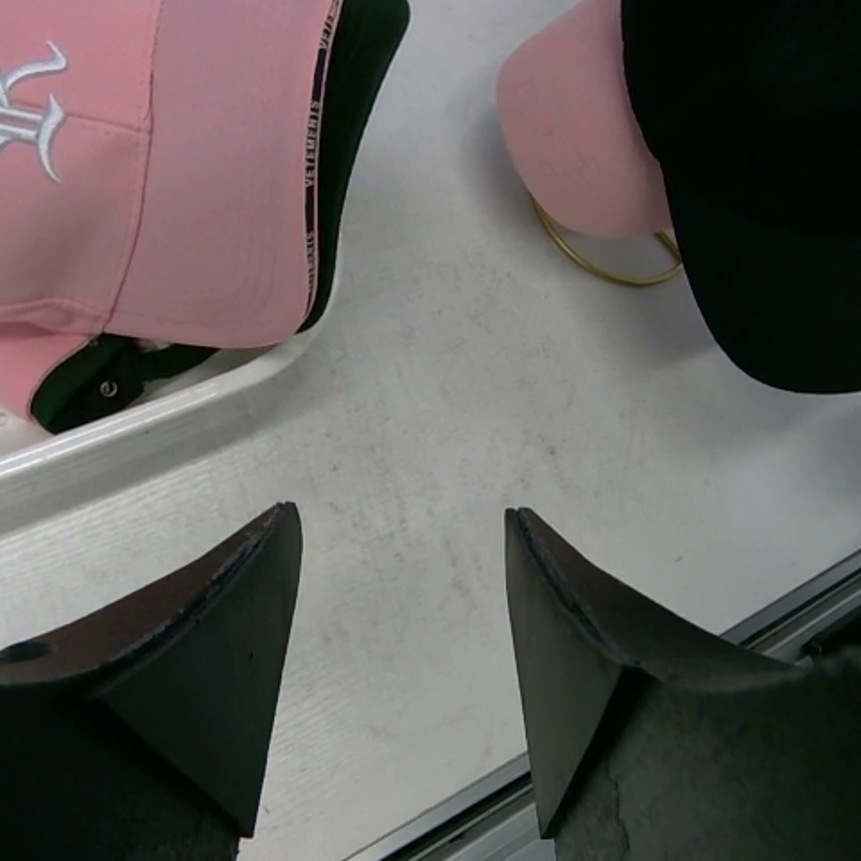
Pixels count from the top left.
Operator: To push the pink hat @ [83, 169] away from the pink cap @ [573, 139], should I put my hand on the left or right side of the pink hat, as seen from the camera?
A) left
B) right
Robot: B) right
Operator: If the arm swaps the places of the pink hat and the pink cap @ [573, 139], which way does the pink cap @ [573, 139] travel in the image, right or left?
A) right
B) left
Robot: B) left
